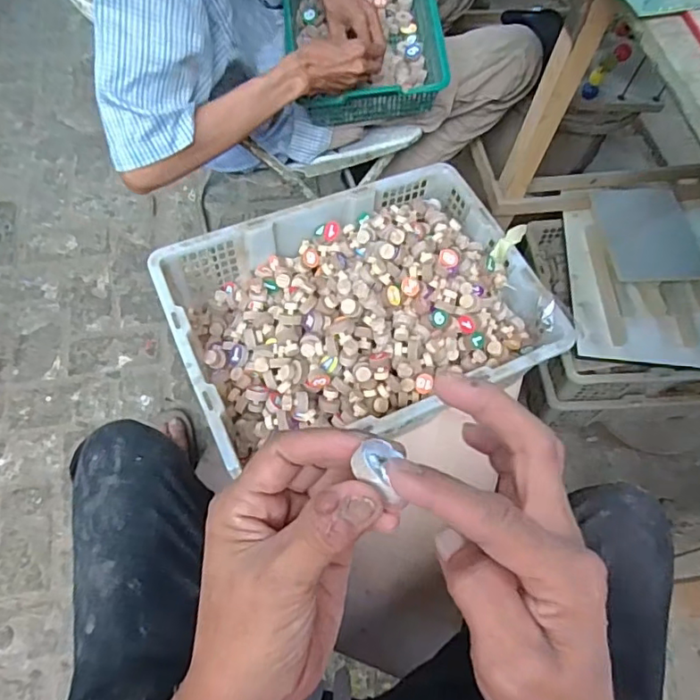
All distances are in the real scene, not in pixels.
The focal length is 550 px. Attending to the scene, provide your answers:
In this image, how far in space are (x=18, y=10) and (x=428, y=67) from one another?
1395mm

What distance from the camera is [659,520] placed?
55.1 centimetres

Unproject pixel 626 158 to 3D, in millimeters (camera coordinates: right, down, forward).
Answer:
(793, -550, 1590)

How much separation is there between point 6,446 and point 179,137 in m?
0.772

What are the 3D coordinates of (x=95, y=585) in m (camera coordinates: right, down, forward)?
(-0.221, 0.204, 0.480)

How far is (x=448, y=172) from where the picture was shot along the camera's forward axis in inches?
32.96

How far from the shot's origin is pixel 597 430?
3.771 feet

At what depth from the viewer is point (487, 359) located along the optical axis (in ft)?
2.421

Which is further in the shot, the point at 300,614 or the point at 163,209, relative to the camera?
the point at 163,209

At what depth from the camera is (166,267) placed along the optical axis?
0.735 metres

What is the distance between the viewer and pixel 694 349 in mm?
919

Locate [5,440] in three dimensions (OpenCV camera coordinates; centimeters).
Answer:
(-67.1, 17.7, 107.9)

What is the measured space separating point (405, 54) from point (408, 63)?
0.018 m

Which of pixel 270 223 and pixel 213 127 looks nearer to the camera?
pixel 213 127

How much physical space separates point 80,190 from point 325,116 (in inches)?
31.20

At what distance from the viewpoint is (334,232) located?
31.54 inches

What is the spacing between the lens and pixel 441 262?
2.454 feet

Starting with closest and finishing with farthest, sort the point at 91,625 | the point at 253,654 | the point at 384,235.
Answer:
the point at 253,654
the point at 91,625
the point at 384,235

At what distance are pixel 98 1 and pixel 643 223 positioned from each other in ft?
2.978

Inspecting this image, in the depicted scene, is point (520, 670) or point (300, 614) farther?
point (300, 614)

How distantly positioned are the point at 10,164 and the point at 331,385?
1160 mm

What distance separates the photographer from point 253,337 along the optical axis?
0.739 metres

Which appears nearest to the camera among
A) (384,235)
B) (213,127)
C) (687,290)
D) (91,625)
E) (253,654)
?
(253,654)
